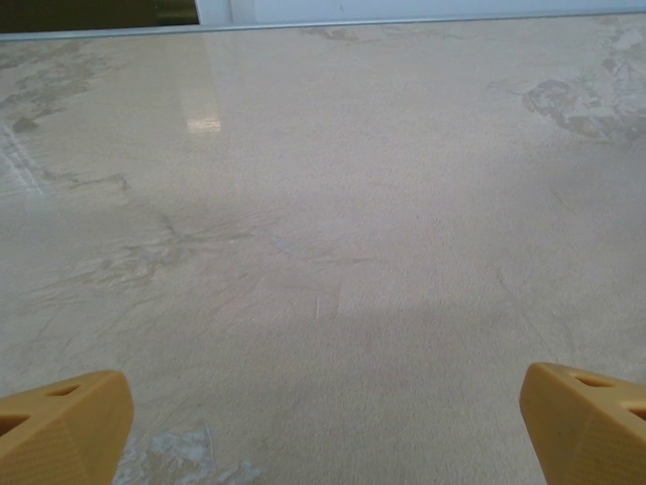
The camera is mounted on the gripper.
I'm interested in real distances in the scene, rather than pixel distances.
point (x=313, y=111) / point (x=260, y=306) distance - 16.0 centimeters
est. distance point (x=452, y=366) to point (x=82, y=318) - 16.6 centimeters
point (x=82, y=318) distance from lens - 17.8 centimeters
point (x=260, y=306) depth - 18.3 centimeters
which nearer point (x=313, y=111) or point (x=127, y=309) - Point (x=127, y=309)
